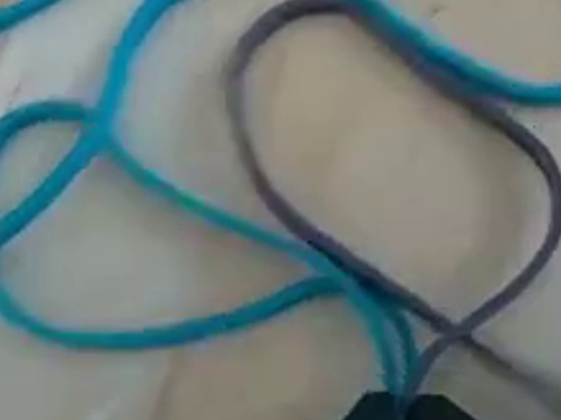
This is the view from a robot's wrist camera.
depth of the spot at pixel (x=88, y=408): 5 inches
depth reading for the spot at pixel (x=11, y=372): 5 inches
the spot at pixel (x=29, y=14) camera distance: 6 inches
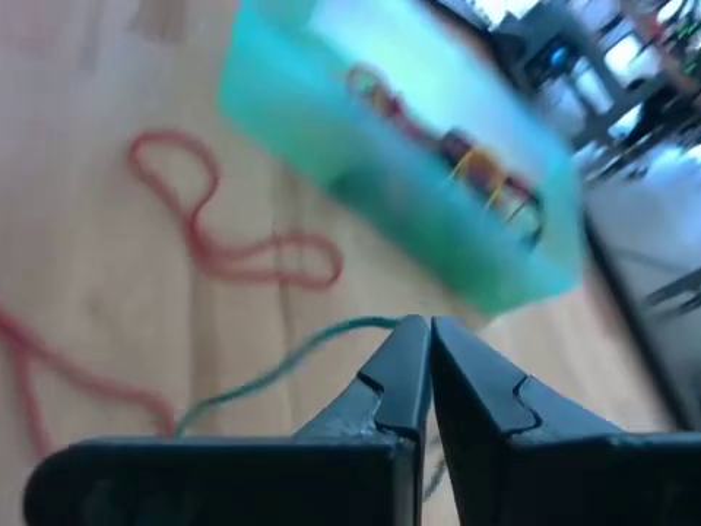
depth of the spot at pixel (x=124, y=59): 10 inches
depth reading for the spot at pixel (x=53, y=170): 8 inches
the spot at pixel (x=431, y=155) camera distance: 14 inches
